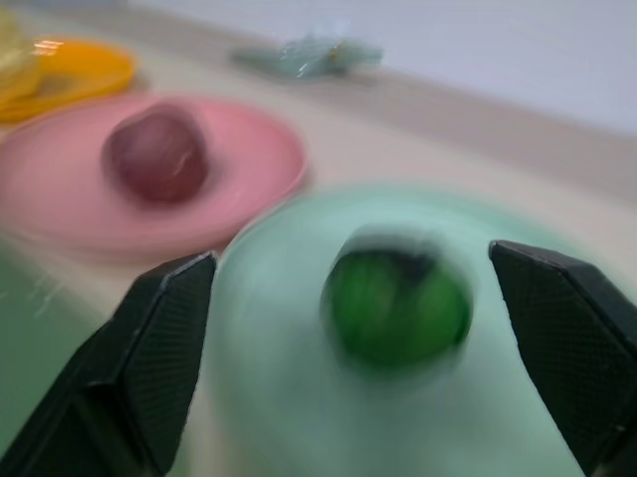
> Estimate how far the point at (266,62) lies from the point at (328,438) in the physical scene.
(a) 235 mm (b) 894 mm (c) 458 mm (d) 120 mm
(c) 458 mm
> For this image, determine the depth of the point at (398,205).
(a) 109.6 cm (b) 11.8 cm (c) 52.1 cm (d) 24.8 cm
(d) 24.8 cm
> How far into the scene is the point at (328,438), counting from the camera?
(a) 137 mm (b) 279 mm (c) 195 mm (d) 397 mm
(a) 137 mm
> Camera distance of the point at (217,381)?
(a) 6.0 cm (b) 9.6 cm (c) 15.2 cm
(c) 15.2 cm
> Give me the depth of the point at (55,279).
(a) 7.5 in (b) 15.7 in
(a) 7.5 in
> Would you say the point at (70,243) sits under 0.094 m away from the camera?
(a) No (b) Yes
(a) No
